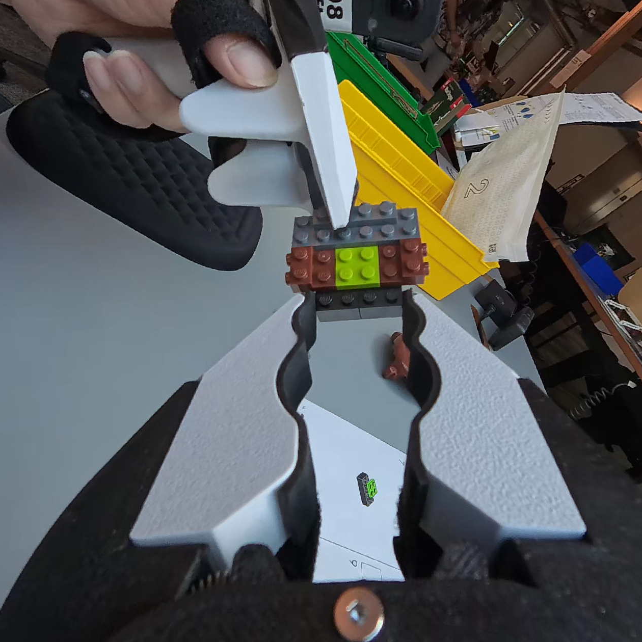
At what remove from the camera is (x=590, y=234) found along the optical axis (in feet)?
10.261

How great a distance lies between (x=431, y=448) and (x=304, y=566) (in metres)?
0.204

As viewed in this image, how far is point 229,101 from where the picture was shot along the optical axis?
0.535ft

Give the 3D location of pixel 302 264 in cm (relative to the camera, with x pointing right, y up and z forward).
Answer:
(-0.5, 2.0, 14.9)

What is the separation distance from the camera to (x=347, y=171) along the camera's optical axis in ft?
0.499

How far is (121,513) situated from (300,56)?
0.502ft

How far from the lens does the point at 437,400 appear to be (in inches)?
3.34

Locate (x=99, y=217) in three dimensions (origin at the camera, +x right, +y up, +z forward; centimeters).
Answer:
(-15.2, 7.3, 31.2)

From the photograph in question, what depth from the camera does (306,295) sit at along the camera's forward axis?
0.129 metres

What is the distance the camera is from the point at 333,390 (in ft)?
1.155

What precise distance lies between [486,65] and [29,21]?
16.732 feet

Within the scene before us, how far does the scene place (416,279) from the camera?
142 millimetres

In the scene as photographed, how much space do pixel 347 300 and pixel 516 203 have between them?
1.534 feet

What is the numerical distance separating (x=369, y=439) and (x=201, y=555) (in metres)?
0.295

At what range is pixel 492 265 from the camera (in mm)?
543

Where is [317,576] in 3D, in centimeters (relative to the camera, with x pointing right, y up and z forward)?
(0.1, -15.1, 24.1)

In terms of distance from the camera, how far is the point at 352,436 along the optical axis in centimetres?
33.3
